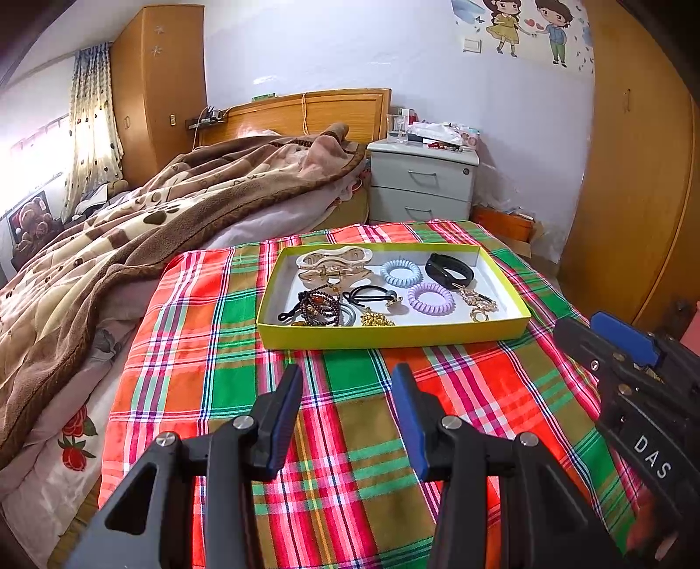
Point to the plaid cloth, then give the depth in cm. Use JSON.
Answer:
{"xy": [350, 438], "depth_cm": 18.7}

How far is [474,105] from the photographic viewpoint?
3.075 ft

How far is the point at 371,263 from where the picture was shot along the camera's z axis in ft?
1.187

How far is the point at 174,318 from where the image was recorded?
11.32 inches

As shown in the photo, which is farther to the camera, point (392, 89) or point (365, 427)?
point (392, 89)

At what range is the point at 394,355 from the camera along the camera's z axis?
249 mm

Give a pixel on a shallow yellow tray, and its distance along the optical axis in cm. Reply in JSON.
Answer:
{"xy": [394, 336], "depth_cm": 24.1}

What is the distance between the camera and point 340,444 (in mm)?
183

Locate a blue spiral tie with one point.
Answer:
(400, 272)

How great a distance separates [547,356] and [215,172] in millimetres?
1237

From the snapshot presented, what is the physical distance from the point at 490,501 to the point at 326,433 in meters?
0.140

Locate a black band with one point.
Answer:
(449, 267)

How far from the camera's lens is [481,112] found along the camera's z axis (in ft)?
3.093

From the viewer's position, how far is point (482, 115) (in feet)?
3.121

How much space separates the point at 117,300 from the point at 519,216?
1433 mm

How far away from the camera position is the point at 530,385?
0.686ft

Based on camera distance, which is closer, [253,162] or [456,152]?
[456,152]

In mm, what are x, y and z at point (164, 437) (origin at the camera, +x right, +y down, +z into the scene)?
(-58, 44, 64)

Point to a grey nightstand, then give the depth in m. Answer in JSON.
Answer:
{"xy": [422, 184], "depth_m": 0.876}

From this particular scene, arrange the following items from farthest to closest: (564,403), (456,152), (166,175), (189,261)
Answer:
(166,175) > (456,152) > (189,261) > (564,403)

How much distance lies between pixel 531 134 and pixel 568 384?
51.27 inches

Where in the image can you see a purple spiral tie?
[431,298]

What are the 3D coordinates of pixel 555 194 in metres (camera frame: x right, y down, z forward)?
(1.067, -0.543, 0.981)
